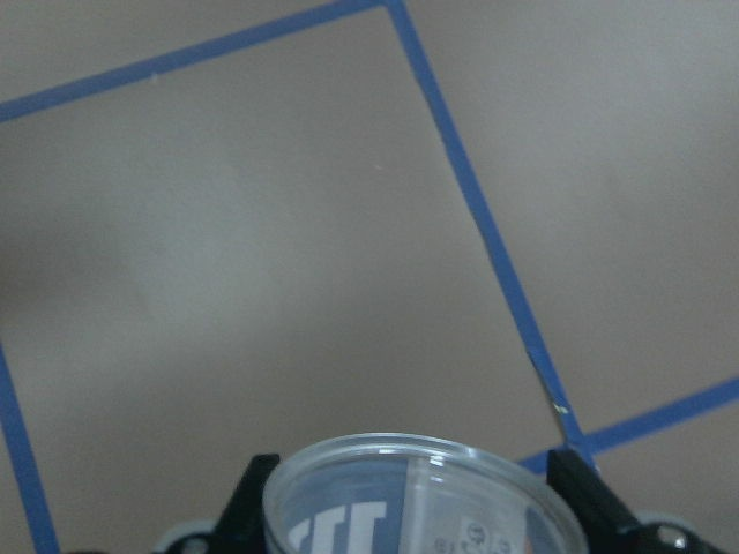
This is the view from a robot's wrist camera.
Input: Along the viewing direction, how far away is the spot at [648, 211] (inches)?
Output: Around 10.7 in.
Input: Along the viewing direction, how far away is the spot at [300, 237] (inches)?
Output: Around 10.2 in.
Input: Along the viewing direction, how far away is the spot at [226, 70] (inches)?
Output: Around 10.6 in.
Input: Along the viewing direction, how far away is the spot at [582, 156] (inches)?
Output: Around 10.8 in.
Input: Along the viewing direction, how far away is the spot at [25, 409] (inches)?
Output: Around 9.5 in.
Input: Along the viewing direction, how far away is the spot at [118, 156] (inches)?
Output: Around 10.2 in.
